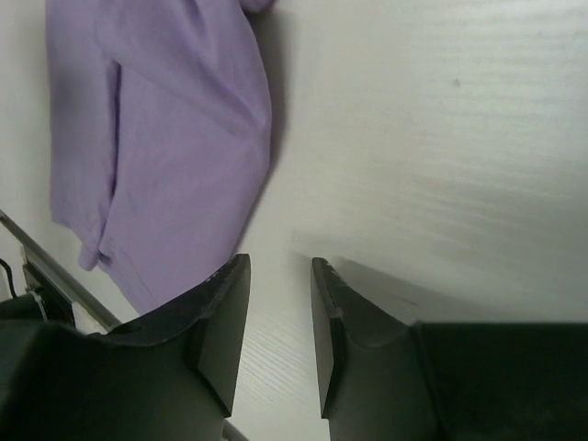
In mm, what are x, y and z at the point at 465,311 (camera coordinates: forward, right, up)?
(127, 61, -31)

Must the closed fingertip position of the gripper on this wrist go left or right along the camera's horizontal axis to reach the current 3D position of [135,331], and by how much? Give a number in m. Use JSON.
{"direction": "left", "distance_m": 0.026}

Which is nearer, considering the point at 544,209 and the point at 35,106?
the point at 544,209

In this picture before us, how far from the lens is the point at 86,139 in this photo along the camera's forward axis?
30.2cm

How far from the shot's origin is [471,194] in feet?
0.381

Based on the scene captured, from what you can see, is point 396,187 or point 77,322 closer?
point 396,187

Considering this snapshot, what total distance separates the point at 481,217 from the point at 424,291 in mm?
36

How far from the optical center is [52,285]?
47.9 cm

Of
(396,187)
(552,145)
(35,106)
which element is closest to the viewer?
(552,145)

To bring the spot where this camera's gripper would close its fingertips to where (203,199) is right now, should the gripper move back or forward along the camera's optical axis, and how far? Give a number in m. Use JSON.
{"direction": "forward", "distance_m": 0.064}

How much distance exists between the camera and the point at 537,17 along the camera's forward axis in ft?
0.313

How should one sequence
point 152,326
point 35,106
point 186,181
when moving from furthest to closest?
point 35,106
point 186,181
point 152,326

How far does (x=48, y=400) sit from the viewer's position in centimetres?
3.4

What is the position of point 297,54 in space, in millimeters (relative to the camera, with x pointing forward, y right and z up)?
(146, 1, 70)

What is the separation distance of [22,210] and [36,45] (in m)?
0.287

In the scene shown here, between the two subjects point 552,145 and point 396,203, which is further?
point 396,203

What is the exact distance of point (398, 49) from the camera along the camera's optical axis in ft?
0.395

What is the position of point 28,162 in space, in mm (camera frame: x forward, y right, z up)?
(435, -325, 78)

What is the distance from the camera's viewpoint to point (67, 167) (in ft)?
1.144

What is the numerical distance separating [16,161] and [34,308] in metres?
0.202

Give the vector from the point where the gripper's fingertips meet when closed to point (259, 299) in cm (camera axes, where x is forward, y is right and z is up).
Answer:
(5.3, -1.3, -2.5)

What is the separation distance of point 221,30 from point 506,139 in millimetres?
120

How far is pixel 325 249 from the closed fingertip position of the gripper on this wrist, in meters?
0.025

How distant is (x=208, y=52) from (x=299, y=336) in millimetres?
146

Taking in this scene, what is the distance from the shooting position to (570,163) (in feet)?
0.322

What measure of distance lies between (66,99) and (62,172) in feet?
0.279

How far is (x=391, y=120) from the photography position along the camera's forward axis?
0.128 m
